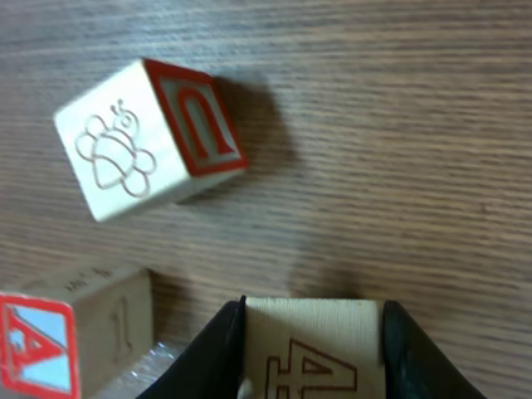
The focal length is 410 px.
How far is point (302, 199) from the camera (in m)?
0.114
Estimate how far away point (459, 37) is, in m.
0.097
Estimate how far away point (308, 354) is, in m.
0.085
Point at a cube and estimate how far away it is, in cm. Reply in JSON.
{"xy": [146, 130], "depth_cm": 9.1}
